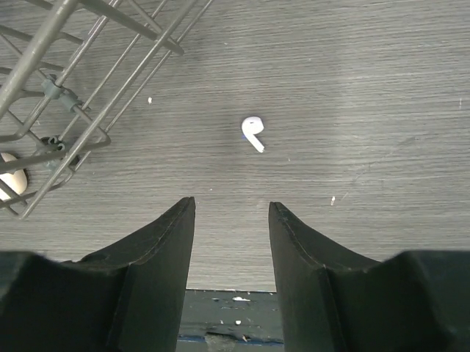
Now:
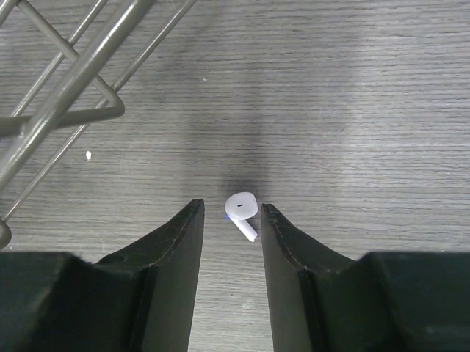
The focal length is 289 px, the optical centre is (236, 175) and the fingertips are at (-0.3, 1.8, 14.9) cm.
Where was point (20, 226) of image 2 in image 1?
[101, 155]
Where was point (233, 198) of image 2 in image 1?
[246, 120]
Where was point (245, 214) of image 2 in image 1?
[255, 129]
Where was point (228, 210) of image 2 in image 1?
[243, 129]
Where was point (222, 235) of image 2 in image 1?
[240, 151]
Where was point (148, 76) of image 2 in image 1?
[190, 44]
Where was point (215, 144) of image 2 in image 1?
[233, 86]
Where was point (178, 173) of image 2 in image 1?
[209, 108]
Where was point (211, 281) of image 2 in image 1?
[234, 188]
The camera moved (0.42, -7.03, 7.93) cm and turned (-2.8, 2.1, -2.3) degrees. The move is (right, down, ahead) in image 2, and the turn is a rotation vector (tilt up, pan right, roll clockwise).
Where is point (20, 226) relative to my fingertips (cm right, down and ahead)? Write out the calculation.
Same point in image 1: (101, 155)
Lens distortion: small
Without the rotation = (101, 155) rotated by (2.8, -2.1, 2.3) degrees = (88, 135)
Shift in y = 135 - 226 = -91 px
Pixels from centre = 135 - 175 = -40 px
Depth = (focal length * move down - pixels from centre * move ahead) / shift = (289 * (-7.03) - (-40) * 7.93) / (-91) = (-2031.67 - (-317.2)) / (-91) = -1714.47 / (-91) = 18.8 cm
Right of the camera ~ -14.3 cm
Down from the camera ~ 3.3 cm
Offset = (right, down, depth) - fingertips = (-14.3, 3.3, 18.8) - (-0.3, 1.8, 14.9) = (-14.0, 1.5, 3.9) cm
Would the fingertips close on that exact spot? no
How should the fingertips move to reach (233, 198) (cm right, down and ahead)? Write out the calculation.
Same point in image 1: (246, 120)
Lens distortion: small
Without the rotation = (246, 120) rotated by (2.8, -2.1, 2.3) degrees = (238, 106)
Shift in y = 106 - 198 = -92 px
Pixels from centre = 106 - 175 = -69 px
Depth = (focal length * move down - pixels from centre * move ahead) / shift = (289 * (-7.03) - (-69) * 7.93) / (-92) = (-2031.67 - (-547.17)) / (-92) = -1484.5 / (-92) = 16.1 cm
Right of the camera = (x - centre x) * depth / focal length = (233 - 236) * 16.1 / 289 = -0.2 cm
Down from the camera = (y - centre y) * depth / focal length = (198 - 175) * 16.1 / 289 = 1.3 cm
Offset = (right, down, depth) - fingertips = (-0.2, 1.3, 16.1) - (-0.3, 1.8, 14.9) = (0.1, -0.5, 1.2) cm
Would the fingertips close on that exact spot? maybe
